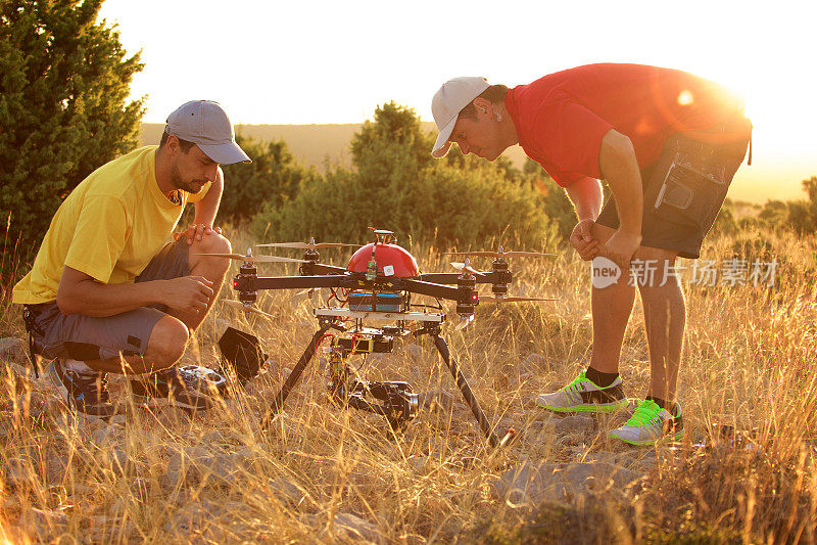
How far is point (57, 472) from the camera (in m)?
3.150
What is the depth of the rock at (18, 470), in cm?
298.2
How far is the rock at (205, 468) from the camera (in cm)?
296.9
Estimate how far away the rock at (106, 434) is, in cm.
349.4
